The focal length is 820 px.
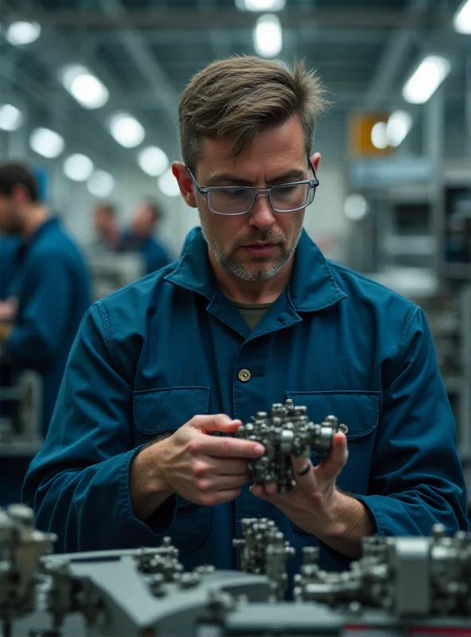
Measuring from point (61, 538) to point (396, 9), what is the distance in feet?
30.2

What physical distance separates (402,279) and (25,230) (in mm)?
3140

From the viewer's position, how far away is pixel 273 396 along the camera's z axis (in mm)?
1513

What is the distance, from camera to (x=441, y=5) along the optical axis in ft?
26.3

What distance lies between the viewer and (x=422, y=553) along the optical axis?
34.1 inches

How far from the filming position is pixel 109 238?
9305 mm

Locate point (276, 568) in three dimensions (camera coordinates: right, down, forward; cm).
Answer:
(5, 32, 103)

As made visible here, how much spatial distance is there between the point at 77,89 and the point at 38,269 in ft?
20.2

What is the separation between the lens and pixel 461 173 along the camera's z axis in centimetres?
488

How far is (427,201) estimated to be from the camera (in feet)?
22.3

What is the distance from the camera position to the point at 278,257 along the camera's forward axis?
59.9 inches

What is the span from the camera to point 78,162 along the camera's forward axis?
690 inches

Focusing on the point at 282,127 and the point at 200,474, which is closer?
the point at 200,474

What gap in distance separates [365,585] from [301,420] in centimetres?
26

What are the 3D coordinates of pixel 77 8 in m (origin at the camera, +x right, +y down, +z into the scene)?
(-1.74, -3.41, 8.98)

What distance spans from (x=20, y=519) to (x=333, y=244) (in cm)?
1401

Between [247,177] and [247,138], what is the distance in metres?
0.07

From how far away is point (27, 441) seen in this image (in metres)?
3.59

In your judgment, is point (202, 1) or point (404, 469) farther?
point (202, 1)

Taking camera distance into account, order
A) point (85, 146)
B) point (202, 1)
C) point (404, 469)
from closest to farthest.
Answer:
point (404, 469) < point (202, 1) < point (85, 146)

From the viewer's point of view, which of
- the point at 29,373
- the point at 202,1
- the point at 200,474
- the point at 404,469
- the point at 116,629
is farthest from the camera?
the point at 202,1

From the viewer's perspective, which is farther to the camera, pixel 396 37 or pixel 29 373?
pixel 396 37

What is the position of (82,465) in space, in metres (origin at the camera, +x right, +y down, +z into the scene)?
(-0.28, 0.27, 1.48)
